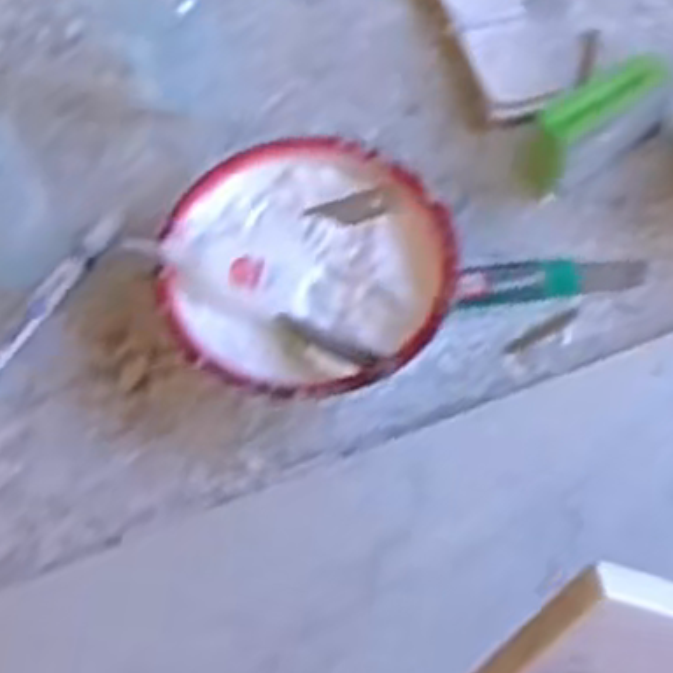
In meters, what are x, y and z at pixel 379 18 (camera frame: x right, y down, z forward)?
(0.032, -0.230, 0.907)

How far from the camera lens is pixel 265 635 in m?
0.694

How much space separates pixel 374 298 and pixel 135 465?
170 millimetres

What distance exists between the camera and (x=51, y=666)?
69.7cm

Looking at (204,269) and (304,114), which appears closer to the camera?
(204,269)

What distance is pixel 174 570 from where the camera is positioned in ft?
2.361

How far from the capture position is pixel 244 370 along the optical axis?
74.6 cm

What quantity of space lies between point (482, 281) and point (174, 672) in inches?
11.42

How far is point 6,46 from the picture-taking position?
0.917 m

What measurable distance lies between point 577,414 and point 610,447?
2.8cm

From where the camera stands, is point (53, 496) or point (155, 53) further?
point (155, 53)

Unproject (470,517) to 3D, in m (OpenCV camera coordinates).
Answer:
(0.077, 0.103, 0.714)

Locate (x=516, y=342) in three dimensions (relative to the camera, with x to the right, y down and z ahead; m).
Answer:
(0.112, 0.004, 0.775)

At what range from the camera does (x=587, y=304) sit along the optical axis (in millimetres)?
782

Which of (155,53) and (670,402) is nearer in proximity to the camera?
(670,402)

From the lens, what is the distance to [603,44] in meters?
0.887

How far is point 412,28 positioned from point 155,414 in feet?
1.107

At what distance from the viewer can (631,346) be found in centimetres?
76.2

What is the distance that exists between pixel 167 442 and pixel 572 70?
37.4cm

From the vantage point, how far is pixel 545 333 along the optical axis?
77.7cm

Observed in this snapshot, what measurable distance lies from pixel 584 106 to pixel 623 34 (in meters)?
0.151
